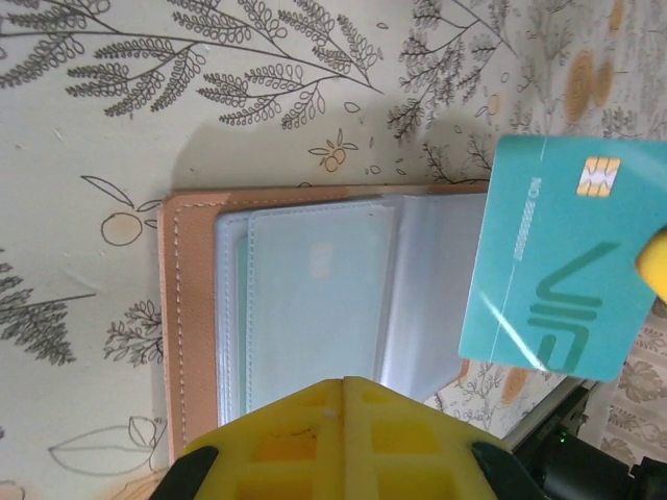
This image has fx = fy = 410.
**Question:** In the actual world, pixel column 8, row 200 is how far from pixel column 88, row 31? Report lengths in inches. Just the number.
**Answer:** 1.4

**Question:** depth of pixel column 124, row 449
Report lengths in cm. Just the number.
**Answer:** 10.7

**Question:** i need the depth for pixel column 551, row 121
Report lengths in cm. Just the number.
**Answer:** 22.6

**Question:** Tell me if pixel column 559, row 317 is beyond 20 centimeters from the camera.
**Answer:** no

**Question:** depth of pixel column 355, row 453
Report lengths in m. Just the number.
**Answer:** 0.061

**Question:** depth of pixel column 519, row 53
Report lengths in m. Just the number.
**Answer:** 0.185

